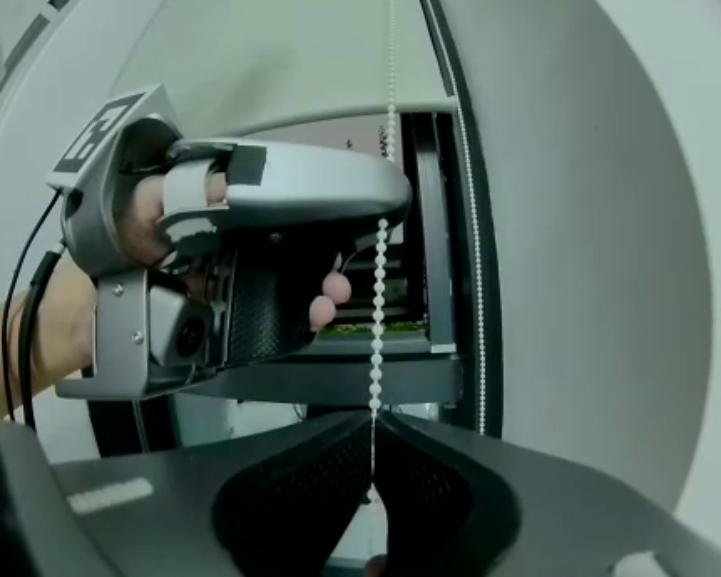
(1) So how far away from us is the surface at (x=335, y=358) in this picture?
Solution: roughly 0.330 metres
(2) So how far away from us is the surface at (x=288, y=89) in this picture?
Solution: roughly 0.309 metres
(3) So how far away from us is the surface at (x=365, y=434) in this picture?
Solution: roughly 0.096 metres
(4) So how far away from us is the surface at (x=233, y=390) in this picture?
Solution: roughly 0.350 metres
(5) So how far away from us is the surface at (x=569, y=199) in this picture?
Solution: roughly 0.135 metres
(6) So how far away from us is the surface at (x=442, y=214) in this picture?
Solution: roughly 0.322 metres
